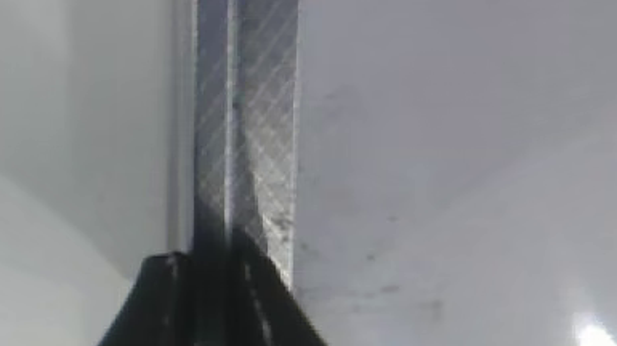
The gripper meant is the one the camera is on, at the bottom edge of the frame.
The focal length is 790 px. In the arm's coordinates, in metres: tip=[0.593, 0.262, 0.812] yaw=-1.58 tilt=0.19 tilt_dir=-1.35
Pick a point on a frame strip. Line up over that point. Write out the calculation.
Frame strip: pixel (210, 295)
Going straight down, the gripper lands at: (179, 246)
Gap right in the image ≈ 0.002 m
Gap up in the image ≈ 0.002 m
Image right, in the arm's axes = (cos(yaw), sin(yaw)) = (cos(-1.58), sin(-1.58)) = (-0.009, -1.000)
Image up, in the arm's axes = (-sin(yaw), cos(yaw)) = (1.000, -0.009)
Move = gap right × image right + gap up × image up = 0.002 × (-0.009, -1.000) + 0.002 × (1.000, -0.009) = (0.002, -0.002) m
Goal = tip + move = (0.593, 0.262) + (0.002, -0.002) = (0.595, 0.260) m
Distance to move = √(0.002² + (-0.002)²) = 0.003 m
Already lined up (within 0.02 m)? 0.003 < 0.02, so yes
